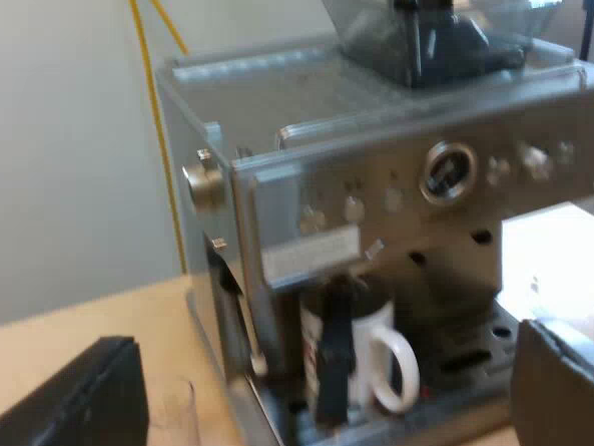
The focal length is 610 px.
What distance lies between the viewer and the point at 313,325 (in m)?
0.500

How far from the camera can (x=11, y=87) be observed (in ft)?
3.099

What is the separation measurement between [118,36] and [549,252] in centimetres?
71.6

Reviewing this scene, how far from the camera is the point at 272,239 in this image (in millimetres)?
381

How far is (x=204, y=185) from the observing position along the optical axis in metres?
0.428

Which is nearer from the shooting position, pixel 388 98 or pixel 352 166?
pixel 352 166

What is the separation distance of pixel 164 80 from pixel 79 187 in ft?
1.976

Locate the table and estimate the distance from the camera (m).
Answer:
(80,326), 0.743 m

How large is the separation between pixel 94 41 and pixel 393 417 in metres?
0.739

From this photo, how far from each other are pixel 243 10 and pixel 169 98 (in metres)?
0.577

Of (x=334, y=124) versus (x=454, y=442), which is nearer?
(x=334, y=124)

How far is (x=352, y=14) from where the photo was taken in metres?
0.513

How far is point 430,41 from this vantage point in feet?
1.438

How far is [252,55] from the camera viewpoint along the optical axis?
21.37 inches

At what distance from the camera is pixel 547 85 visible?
0.433 m

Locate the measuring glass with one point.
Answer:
(176, 416)

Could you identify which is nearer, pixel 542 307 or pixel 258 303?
pixel 258 303

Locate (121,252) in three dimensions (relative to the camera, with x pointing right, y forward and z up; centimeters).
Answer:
(-32.3, 113.0, -5.4)

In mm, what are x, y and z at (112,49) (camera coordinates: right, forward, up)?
(-288, 971, 271)

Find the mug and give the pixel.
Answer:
(374, 333)

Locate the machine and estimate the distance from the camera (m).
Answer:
(382,195), 0.400 m
